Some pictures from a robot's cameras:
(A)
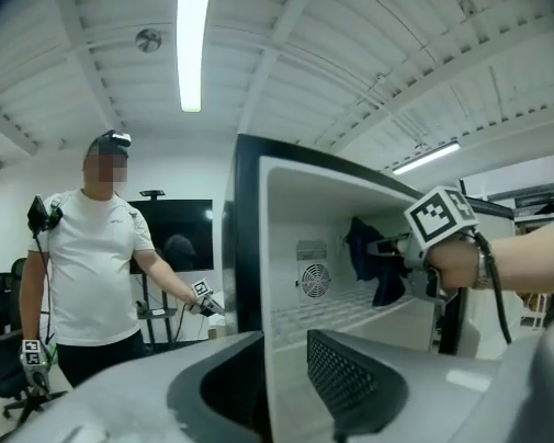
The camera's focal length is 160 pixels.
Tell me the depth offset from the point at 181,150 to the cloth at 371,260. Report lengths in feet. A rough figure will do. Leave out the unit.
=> -6
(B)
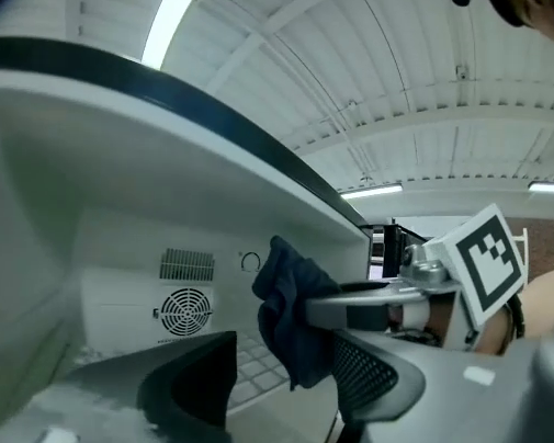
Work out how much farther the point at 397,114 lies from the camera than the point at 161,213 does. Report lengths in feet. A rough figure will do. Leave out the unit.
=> 4
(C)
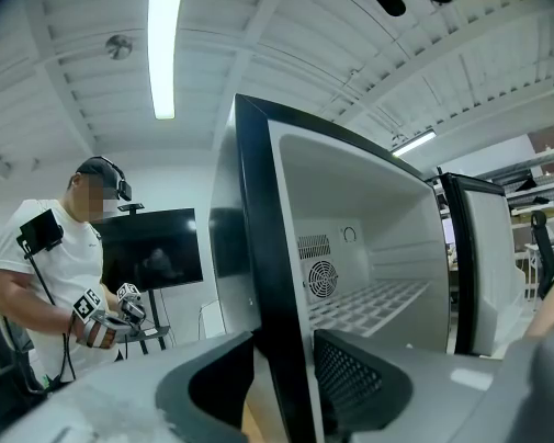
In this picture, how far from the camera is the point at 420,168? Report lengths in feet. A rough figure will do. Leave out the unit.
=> 10
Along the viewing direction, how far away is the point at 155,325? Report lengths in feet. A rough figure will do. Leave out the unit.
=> 4
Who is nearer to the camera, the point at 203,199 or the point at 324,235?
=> point at 324,235
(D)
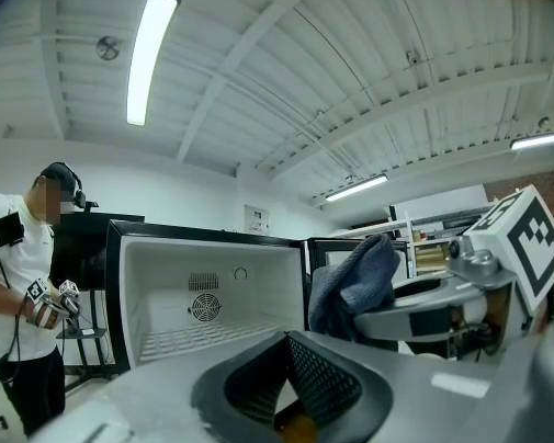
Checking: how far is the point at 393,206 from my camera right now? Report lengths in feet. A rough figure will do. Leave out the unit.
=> 11
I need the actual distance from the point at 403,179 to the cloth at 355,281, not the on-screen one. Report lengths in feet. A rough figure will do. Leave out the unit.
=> 12
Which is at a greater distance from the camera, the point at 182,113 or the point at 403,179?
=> point at 403,179
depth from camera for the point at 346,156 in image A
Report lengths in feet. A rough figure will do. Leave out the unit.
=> 9
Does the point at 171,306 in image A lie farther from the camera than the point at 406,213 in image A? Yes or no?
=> Yes.
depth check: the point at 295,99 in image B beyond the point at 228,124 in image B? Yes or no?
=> Yes.
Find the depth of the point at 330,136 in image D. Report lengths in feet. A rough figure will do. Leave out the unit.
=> 7
